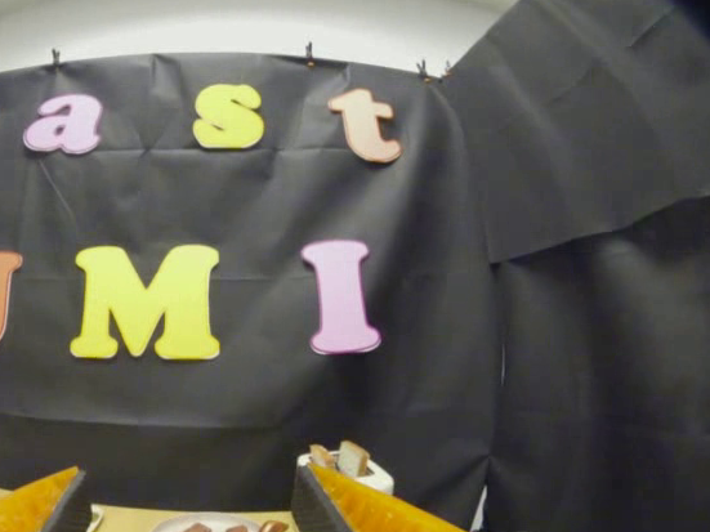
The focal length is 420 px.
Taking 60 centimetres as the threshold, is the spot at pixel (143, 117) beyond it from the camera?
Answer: Yep
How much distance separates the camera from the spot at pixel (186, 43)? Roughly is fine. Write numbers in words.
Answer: One hundred thirty-six centimetres
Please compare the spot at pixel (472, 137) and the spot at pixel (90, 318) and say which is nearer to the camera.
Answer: The spot at pixel (90, 318)
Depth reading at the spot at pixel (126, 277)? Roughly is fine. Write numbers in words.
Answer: Eighty-nine centimetres
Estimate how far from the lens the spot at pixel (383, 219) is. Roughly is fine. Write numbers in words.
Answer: One hundred eleven centimetres
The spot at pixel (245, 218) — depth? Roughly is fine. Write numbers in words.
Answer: One hundred three centimetres
